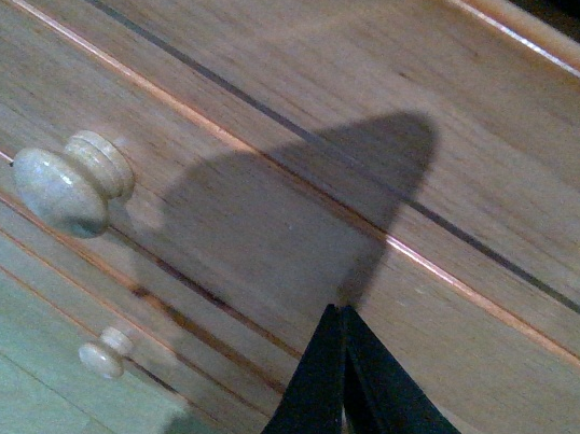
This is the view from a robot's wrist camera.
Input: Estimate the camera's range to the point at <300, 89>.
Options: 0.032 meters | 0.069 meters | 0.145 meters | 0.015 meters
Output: 0.069 meters
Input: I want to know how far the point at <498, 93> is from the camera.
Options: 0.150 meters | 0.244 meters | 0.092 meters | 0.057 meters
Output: 0.057 meters
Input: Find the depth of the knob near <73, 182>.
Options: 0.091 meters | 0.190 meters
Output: 0.091 meters
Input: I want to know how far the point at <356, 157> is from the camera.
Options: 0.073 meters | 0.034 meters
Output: 0.073 meters
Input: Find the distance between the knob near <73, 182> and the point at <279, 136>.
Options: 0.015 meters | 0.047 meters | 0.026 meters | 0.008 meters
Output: 0.047 meters
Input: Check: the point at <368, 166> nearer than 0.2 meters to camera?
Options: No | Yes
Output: Yes
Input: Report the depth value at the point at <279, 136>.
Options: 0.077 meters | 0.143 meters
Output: 0.077 meters
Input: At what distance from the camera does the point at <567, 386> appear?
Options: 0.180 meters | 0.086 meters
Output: 0.086 meters
